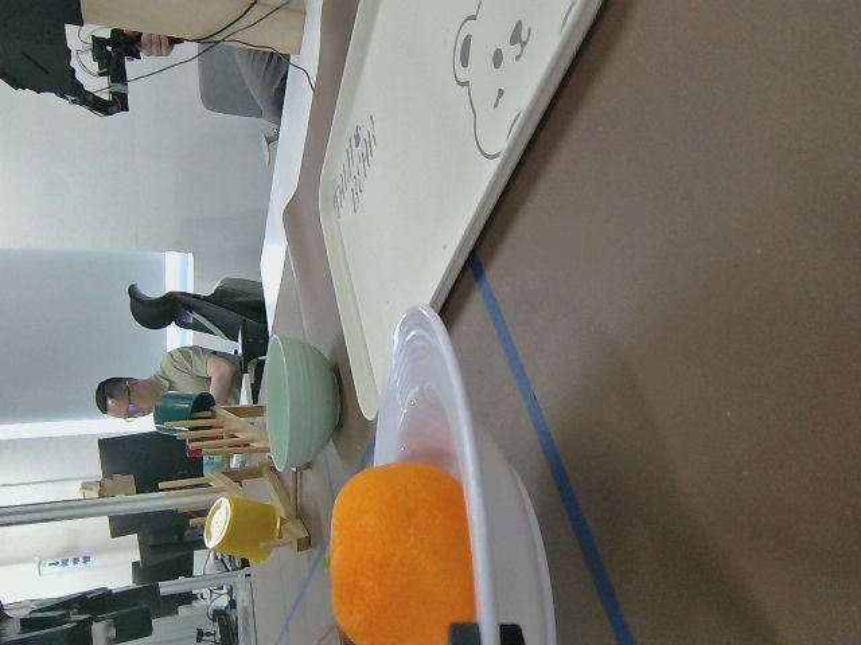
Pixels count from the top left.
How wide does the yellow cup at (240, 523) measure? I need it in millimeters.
~89 millimeters

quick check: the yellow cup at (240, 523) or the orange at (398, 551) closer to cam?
The orange

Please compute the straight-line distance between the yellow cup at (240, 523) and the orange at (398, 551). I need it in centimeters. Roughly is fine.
~63 centimeters

